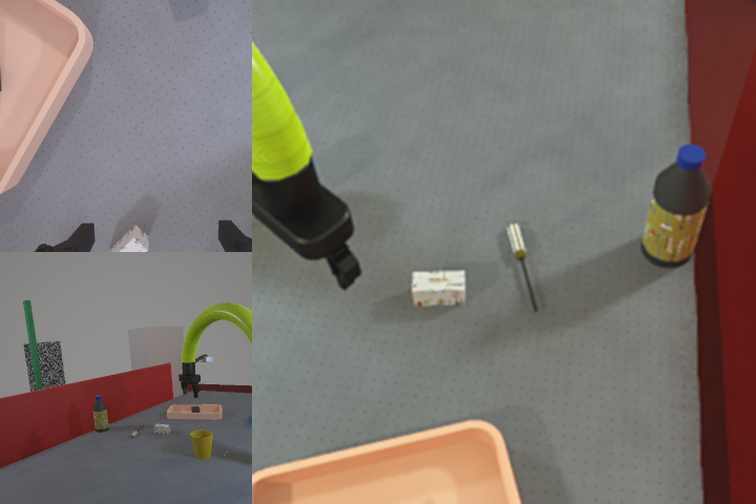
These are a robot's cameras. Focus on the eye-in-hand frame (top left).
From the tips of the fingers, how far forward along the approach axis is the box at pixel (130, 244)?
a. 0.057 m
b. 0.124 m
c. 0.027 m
b
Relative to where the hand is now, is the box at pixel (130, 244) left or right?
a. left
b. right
a
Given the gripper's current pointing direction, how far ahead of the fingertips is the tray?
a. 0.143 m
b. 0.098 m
a
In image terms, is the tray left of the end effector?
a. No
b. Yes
b
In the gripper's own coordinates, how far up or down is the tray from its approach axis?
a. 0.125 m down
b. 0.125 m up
b
